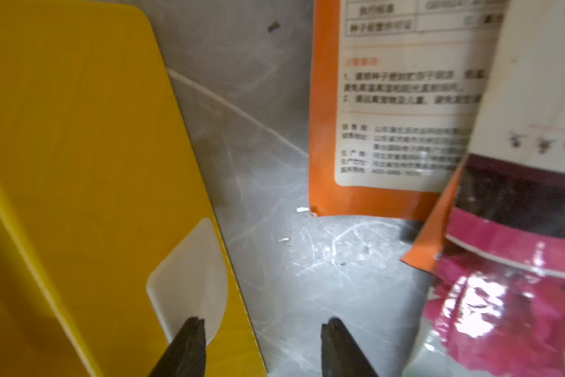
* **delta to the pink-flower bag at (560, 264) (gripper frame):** right: 83 mm, then up: 28 mm, then back: 0 mm
